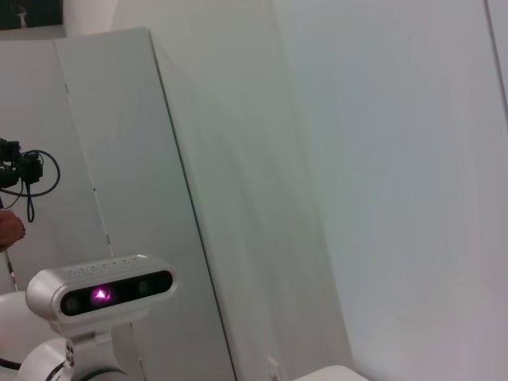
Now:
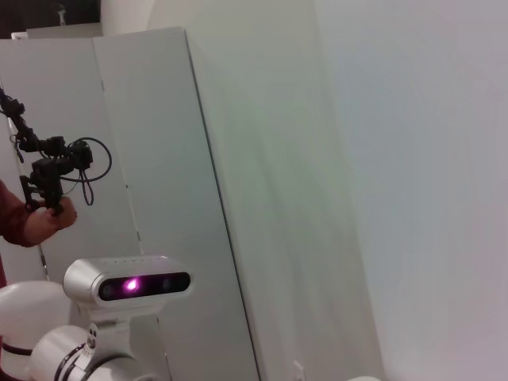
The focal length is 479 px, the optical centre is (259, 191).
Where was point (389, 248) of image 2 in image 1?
[354, 241]
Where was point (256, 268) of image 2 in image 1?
[229, 267]
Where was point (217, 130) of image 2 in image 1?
[185, 131]
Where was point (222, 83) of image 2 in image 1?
[189, 83]
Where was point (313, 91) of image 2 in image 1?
[279, 90]
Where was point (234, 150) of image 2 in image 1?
[203, 150]
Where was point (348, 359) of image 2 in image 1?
[320, 352]
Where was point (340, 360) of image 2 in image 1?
[314, 354]
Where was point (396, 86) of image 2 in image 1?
[355, 83]
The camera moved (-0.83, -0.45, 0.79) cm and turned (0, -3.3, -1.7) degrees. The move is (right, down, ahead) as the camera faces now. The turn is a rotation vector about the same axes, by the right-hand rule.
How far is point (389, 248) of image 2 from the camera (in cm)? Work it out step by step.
Match in image 1: (354, 241)
Lens distortion: small
Without the rotation = (354, 241) rotated by (0, 3.3, 1.7) degrees = (381, 245)
Shift in x = 381 - 389 = -8 px, too small to triangulate
Depth by eye ≈ 70.4 cm
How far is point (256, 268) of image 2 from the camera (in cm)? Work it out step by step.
Match in image 1: (229, 267)
Lens distortion: small
Without the rotation = (229, 267) rotated by (0, 3.3, 1.7) degrees = (254, 266)
Shift in x = 254 - 256 = -2 px, too small to triangulate
Depth by eye ≈ 176.5 cm
